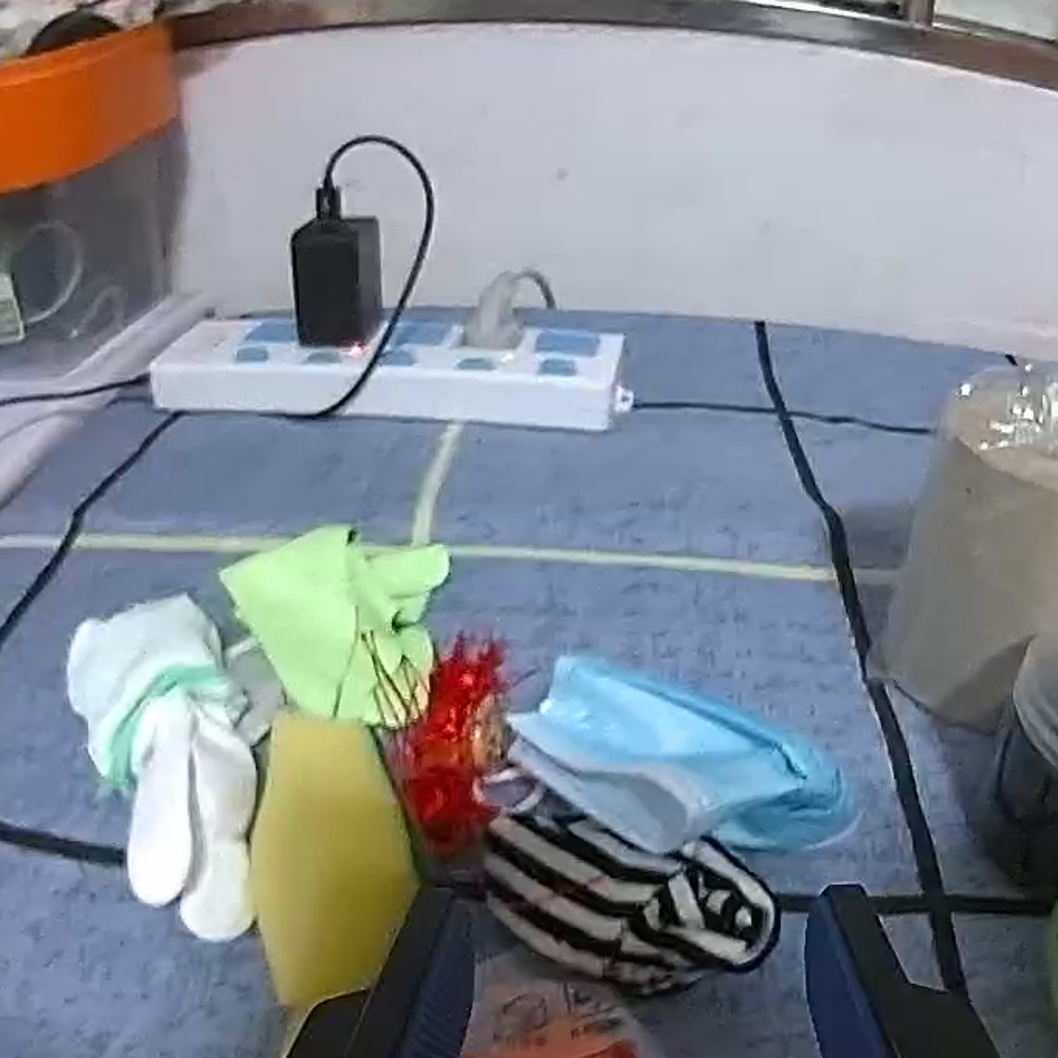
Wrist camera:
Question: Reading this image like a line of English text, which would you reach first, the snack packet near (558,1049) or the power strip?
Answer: The power strip.

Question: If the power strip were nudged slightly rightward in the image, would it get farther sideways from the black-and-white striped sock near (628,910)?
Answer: No.

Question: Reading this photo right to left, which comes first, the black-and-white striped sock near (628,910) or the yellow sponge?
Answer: The black-and-white striped sock.

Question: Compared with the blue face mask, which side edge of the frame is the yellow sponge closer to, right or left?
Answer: Left.

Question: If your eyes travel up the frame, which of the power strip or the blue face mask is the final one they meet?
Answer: The power strip.

